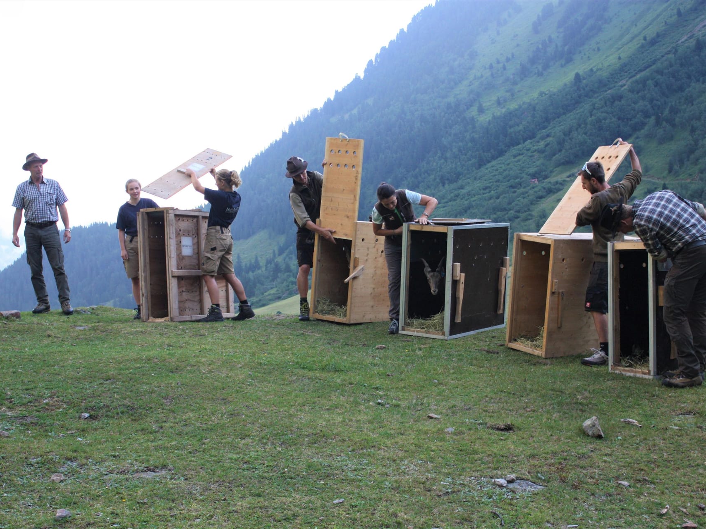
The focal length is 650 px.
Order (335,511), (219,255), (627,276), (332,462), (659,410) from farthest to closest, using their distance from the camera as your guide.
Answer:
(219,255), (627,276), (659,410), (332,462), (335,511)

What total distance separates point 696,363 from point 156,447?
484 cm

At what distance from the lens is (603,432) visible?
4983 mm

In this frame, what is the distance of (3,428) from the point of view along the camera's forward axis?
16.1 ft

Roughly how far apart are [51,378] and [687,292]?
599cm

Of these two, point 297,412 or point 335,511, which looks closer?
point 335,511

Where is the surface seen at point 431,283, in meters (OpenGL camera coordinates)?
(1.12, -0.28, -9.26)

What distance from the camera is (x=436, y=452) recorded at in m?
4.62

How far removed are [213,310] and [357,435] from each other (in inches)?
227

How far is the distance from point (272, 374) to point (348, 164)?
4.34 metres

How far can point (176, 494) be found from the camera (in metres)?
3.90

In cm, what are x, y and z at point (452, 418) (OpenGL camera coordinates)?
(83, -129, -542)

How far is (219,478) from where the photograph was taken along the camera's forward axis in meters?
4.13

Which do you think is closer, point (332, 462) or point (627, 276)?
point (332, 462)

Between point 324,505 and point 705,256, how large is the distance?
13.9ft

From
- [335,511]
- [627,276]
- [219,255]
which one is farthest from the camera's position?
[219,255]

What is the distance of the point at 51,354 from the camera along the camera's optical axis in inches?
282

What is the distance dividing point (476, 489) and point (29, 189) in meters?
9.24

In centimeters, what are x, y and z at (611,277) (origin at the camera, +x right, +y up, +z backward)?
(270, -14, -673)

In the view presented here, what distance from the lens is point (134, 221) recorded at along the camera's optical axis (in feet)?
35.3

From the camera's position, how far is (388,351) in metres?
7.96

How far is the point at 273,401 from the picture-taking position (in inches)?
226
